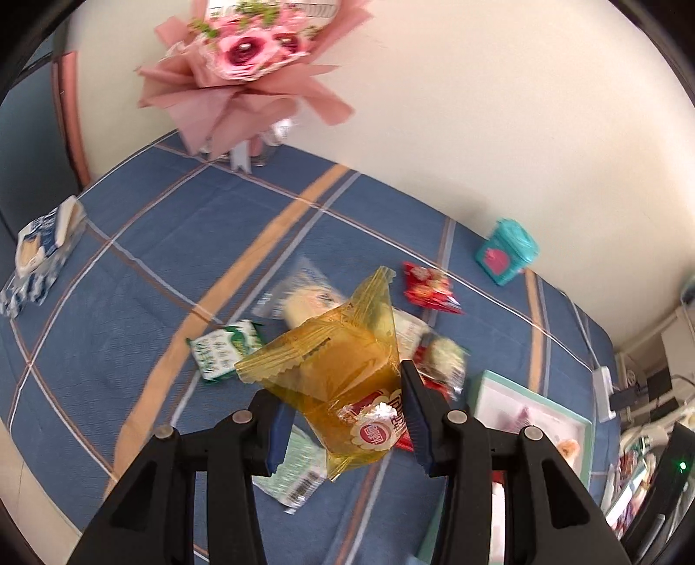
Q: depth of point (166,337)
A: About 228mm.
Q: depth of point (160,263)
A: About 268mm.
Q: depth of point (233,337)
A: About 226mm.
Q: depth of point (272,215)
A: About 352mm.
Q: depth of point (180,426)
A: About 190mm.
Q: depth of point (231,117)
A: About 273mm.
